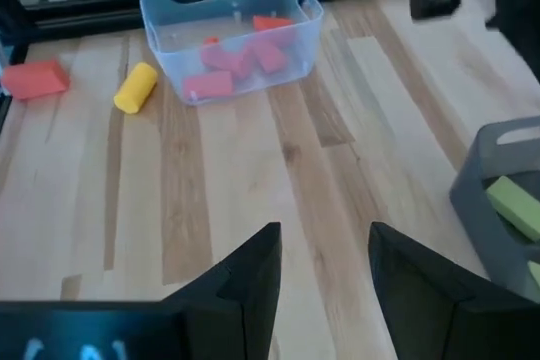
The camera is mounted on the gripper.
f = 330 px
If the yellow cylinder were picked up and set down at the light green block at column 521, row 209, it would have traveled across the image to the right.
In image terms, the vertical direction the light green block at column 521, row 209 must move to reach the yellow cylinder is up.
